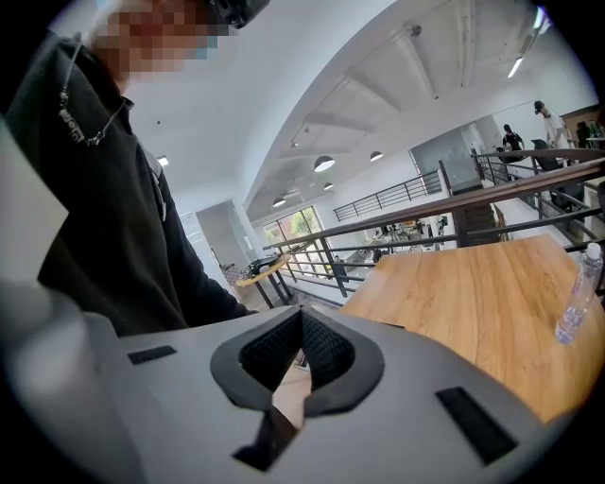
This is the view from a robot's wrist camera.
[request] Report the depth value at the surface at <337, 151>.
[reply] About 5.41 m from the camera.
[request] Which object has the greater depth, the surface at <249, 225> or the surface at <373, 193>?
[reply] The surface at <373, 193> is the farther one.
[request] Tell me the distance between the camera and the surface at <282, 227>.
[reply] The surface at <282, 227> sits about 7.30 m away.
[request] Which lies at the greater depth: the surface at <391, 198> or the surface at <260, 155>?
[reply] The surface at <391, 198> is further away.
[request] So how far away from us is the surface at <234, 149> in this picture?
[reply] The surface at <234, 149> sits about 2.44 m away.
[request] If you measured straight from the surface at <260, 155> to the surface at <249, 225> with a ruler, what would you get?
[reply] I get 1.74 m.
